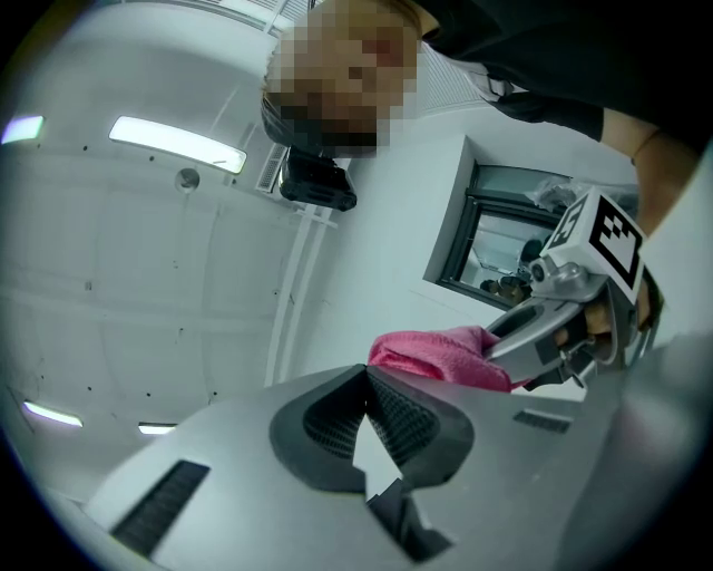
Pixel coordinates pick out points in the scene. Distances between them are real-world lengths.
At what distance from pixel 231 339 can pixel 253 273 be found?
95.2 centimetres

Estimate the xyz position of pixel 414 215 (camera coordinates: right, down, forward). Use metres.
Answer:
(0.409, -0.521, 1.149)

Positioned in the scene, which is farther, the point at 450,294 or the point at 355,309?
the point at 355,309

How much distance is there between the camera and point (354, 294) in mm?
1522

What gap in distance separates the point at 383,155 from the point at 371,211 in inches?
25.10

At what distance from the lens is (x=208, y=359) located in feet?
5.614

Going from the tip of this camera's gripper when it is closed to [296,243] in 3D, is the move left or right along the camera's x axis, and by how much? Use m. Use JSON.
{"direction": "left", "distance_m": 0.577}

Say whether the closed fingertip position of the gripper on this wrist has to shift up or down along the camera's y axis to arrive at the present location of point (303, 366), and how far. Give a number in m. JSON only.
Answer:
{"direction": "down", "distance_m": 1.029}

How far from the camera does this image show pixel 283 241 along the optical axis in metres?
2.036

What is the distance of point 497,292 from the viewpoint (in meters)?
0.928

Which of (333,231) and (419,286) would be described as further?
(333,231)

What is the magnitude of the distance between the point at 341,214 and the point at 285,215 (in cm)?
72.7

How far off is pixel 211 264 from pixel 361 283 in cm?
171.5

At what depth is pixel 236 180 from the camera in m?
1.435

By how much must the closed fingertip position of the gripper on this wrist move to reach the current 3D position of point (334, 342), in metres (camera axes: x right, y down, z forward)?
(-0.259, 0.525, 1.556)

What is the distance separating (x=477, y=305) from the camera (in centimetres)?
79.3

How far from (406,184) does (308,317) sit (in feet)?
6.007

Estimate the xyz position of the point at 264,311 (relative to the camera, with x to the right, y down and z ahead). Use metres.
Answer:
(-1.303, 0.345, 2.126)

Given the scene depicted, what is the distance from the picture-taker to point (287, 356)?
1796mm

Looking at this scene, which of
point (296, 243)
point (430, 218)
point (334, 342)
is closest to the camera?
point (430, 218)

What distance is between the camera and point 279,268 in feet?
6.887

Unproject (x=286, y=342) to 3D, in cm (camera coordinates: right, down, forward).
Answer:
(-80.5, 62.7, 173.6)

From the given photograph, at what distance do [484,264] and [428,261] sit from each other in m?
0.444

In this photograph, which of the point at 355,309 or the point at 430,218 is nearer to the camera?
the point at 430,218

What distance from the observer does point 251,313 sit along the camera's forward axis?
201.2 centimetres

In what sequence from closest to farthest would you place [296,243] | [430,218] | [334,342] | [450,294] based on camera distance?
[450,294] → [430,218] → [296,243] → [334,342]

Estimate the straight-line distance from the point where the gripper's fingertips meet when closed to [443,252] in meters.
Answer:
1.199
